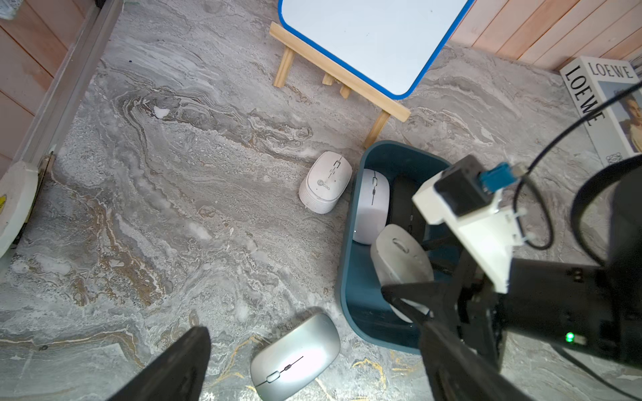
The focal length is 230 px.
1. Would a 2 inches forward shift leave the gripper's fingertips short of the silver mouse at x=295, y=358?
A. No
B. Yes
B.
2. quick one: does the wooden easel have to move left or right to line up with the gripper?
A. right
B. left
B.
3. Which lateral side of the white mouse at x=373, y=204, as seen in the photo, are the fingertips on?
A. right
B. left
B.
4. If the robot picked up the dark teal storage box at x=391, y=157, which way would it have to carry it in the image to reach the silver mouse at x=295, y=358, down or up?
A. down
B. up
A.
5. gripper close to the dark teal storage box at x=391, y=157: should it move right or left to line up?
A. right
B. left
A.
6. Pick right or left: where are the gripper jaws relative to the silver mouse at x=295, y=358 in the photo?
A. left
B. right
B.
